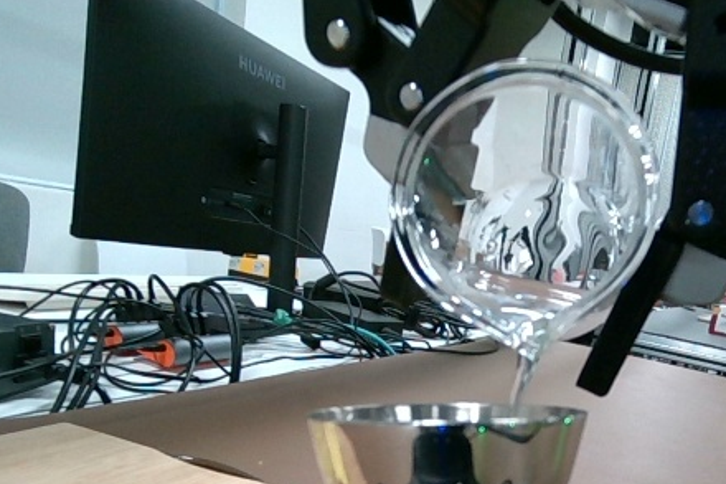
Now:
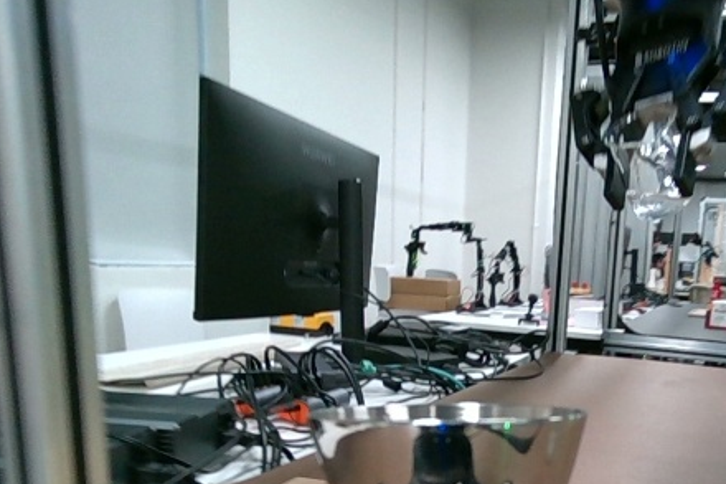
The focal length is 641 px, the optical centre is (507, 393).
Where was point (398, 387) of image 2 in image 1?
[316, 344]
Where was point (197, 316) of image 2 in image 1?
[74, 231]
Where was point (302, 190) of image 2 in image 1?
[235, 109]
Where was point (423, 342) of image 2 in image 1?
[364, 301]
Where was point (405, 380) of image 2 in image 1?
[326, 338]
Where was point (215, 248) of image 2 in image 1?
[102, 154]
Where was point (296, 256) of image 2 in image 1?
[221, 184]
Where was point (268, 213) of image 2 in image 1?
[184, 127]
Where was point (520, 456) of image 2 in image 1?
moved
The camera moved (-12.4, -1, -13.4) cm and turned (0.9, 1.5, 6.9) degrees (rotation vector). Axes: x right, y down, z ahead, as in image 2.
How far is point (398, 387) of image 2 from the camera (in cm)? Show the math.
Match in image 1: (316, 344)
Lens distortion: small
Without the rotation = (316, 344) rotated by (-0.9, -1.5, -6.9) degrees = (294, 378)
Shift in x = 294 - 398 = -104 px
Pixels from centre = 294 - 507 = -213 px
Depth = (focal length * move right - pixels from centre * move ahead) / shift = (641 * (-12.4) - (-213) * (-13.4)) / (-104) = (-7948.4 - 2854.2) / (-104) = -10802.6 / (-104) = 103.9 cm
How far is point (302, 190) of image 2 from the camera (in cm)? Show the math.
Match in image 1: (235, 109)
Lens distortion: small
Without the rotation = (235, 109) rotated by (-0.9, -1.5, -6.9) degrees = (185, 153)
Shift in x = 185 - 302 = -117 px
Pixels from centre = 185 - 507 = -322 px
Depth = (focal length * move right - pixels from centre * move ahead) / shift = (641 * (-12.4) - (-322) * (-13.4)) / (-117) = (-7948.4 - 4314.8) / (-117) = -12263.2 / (-117) = 104.8 cm
